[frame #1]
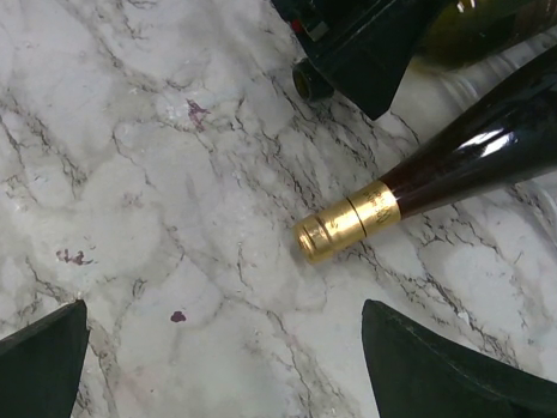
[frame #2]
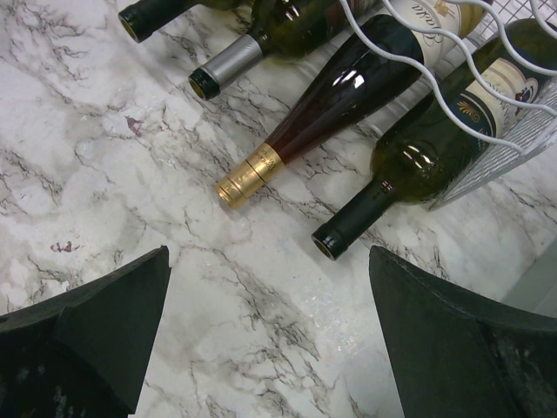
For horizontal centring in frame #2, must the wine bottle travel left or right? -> Left.
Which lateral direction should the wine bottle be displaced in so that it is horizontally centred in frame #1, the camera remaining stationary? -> Left.
